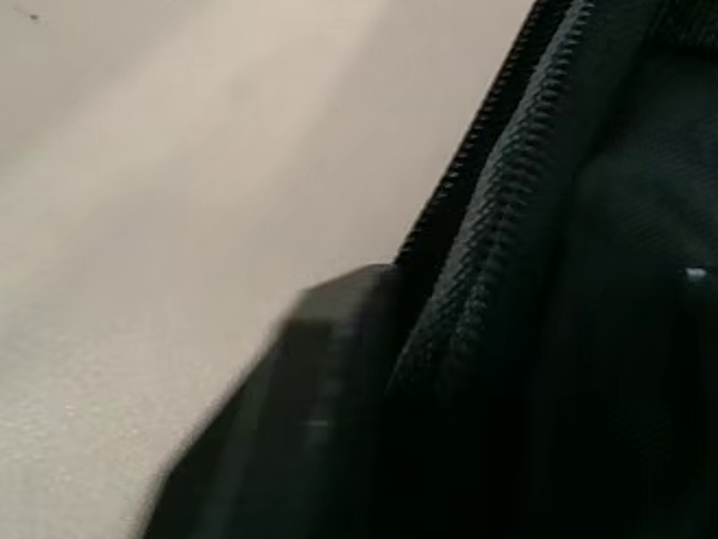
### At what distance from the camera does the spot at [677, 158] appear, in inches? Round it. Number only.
4

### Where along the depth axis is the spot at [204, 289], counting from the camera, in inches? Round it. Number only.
5

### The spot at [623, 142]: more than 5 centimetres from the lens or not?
Yes

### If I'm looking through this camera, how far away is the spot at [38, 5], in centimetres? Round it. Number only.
15

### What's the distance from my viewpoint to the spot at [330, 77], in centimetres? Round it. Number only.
14

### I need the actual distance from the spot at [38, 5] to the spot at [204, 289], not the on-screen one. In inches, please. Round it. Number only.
2

